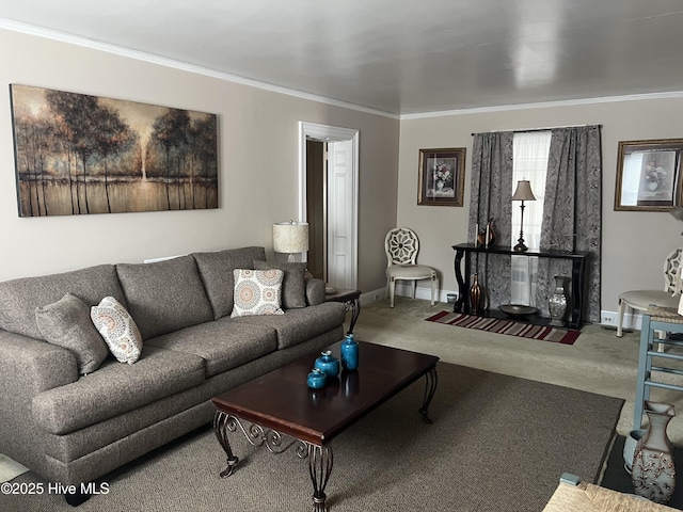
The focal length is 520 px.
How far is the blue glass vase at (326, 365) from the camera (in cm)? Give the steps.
Endpoints: (316, 358), (338, 375)
Real size ≈ 15.1 cm
Size in the image = √((338 - 316)² + (375 - 358)²) = 28 px
Depth = focal length · real size / size in the image = 520 · 15.1 / 28 = 280.4 cm
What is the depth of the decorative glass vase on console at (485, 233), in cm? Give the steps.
Endpoints: (489, 218), (491, 246)
Real size ≈ 32.6 cm
Size in the image = √((491 - 489)² + (246 - 218)²) = 28 px
Depth = focal length · real size / size in the image = 520 · 32.6 / 28 = 605.4 cm
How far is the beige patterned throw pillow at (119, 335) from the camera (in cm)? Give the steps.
Endpoints: (100, 301), (137, 361)
Real size ≈ 38.7 cm
Size in the image = √((137 - 100)² + (361 - 301)²) = 70 px
Depth = focal length · real size / size in the image = 520 · 38.7 / 70 = 287.5 cm
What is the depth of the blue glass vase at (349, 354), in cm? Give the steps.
Endpoints: (349, 333), (349, 371)
Real size ≈ 21.1 cm
Size in the image = 371 - 333 = 38 px
Depth = focal length · real size / size in the image = 520 · 21.1 / 38 = 288.7 cm
